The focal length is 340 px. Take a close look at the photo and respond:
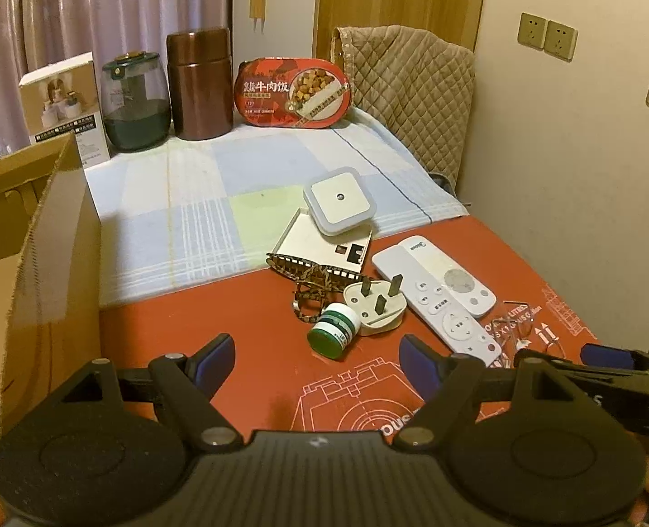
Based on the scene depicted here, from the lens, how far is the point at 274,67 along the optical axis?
0.520 m

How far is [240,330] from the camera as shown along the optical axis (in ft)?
0.884

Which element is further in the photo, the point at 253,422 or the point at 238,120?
the point at 238,120

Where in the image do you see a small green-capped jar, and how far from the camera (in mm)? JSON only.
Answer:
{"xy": [334, 331], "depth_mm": 242}

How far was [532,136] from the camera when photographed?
71.6cm

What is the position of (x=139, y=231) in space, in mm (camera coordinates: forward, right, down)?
(347, -212, -36)

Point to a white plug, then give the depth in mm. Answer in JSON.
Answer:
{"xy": [377, 308], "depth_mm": 266}

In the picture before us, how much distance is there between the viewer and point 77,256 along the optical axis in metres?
0.231

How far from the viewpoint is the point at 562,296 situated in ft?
2.472

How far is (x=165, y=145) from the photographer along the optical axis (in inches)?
20.05

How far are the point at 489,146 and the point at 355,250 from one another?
74.3 cm

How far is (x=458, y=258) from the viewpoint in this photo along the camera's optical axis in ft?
1.162

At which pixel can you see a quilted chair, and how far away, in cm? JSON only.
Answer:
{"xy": [411, 105], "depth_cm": 72.1}

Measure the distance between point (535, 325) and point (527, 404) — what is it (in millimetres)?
279

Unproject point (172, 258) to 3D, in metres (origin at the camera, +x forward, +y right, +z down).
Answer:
(0.322, -0.155, -0.005)

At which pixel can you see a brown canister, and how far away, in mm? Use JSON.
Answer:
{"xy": [199, 82], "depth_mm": 468}

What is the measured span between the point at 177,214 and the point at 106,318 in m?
0.159

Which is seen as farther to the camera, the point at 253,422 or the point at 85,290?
the point at 85,290

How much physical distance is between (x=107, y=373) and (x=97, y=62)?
147.3 centimetres

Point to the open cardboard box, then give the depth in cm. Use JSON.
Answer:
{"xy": [51, 258], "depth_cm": 17.0}

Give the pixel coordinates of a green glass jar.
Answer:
[136, 100]

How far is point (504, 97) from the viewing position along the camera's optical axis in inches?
29.38

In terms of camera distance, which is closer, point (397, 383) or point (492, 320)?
point (397, 383)
